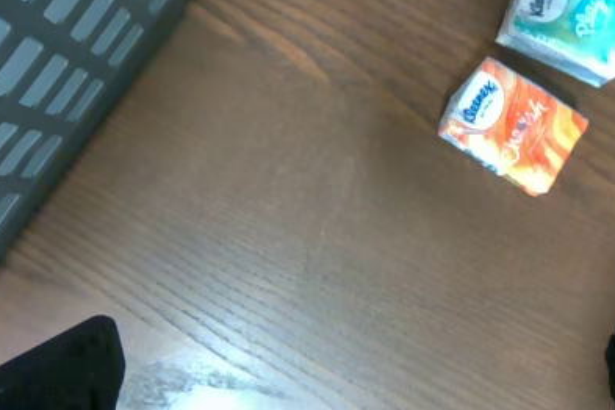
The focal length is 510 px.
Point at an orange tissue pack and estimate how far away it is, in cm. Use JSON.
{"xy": [507, 124], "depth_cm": 29.8}
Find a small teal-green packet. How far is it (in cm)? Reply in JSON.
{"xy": [570, 24], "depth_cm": 30.6}
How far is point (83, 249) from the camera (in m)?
0.308
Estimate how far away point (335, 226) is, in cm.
31.4
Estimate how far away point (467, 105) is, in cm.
29.8
